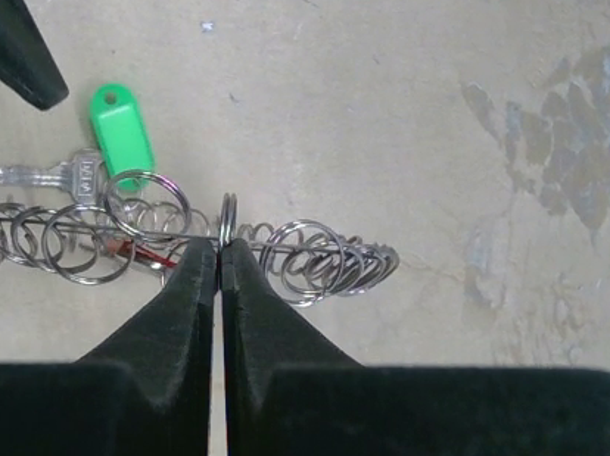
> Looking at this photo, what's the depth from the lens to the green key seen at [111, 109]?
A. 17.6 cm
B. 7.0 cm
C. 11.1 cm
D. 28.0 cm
D
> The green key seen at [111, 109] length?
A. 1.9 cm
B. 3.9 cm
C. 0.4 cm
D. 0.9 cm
B
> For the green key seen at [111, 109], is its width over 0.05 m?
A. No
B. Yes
A
